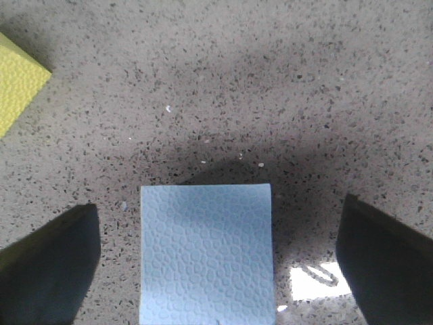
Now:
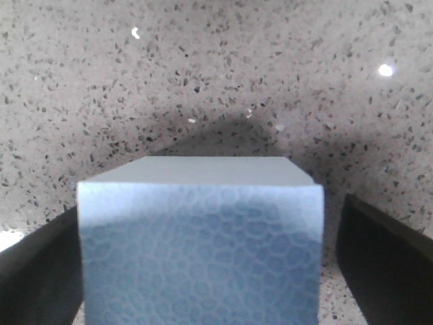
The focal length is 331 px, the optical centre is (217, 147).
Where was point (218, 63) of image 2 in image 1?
[220, 125]
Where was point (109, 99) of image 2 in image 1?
[150, 150]
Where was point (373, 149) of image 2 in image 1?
[324, 177]
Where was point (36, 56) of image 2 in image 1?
[105, 124]
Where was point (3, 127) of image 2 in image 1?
[80, 170]
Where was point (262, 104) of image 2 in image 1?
[248, 150]
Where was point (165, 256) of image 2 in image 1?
[186, 226]
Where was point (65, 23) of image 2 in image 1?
[124, 104]
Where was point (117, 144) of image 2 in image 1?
[154, 179]
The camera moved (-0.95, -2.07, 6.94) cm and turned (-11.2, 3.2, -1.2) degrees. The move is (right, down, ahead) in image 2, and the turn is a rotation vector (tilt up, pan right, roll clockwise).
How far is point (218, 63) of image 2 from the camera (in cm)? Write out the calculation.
In image 1: (220, 125)
Lens distortion: small
Corrected for the turn = (220, 125) rotated by (11.2, -3.2, 1.2) degrees = (202, 58)
Parallax in x = 202 - 218 = -16 px
Pixels from centre = 202 - 217 = -15 px
Depth = (focal length * move right - pixels from centre * move ahead) / parallax = (331 * (-0.95) - (-15) * 6.94) / (-16) = (-314.45 - (-104.1)) / (-16) = -210.35 / (-16) = 13.1 cm
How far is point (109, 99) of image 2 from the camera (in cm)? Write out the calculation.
In image 1: (150, 150)
Lens distortion: small
Corrected for the turn = (150, 150) rotated by (11.2, -3.2, 1.2) degrees = (130, 83)
Parallax in x = 130 - 109 = 21 px
Pixels from centre = 130 - 217 = -87 px
Depth = (focal length * move right - pixels from centre * move ahead) / parallax = (331 * (-0.95) - (-87) * 6.94) / 21 = (-314.45 - (-603.78)) / 21 = 289.33 / 21 = 13.8 cm
